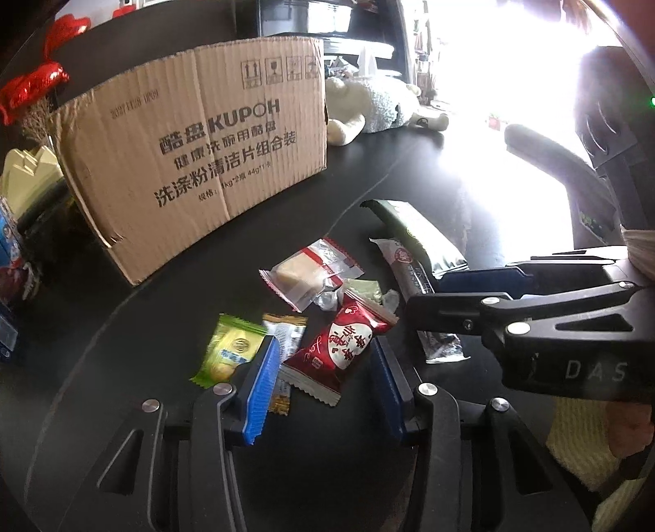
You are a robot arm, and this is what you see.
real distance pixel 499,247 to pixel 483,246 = 21 mm.
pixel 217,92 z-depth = 128 mm.
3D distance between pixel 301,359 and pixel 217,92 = 181 mm.
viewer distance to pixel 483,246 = 197 mm.
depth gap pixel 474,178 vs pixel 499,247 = 90 mm.
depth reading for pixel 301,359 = 119 mm.
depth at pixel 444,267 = 159 mm.
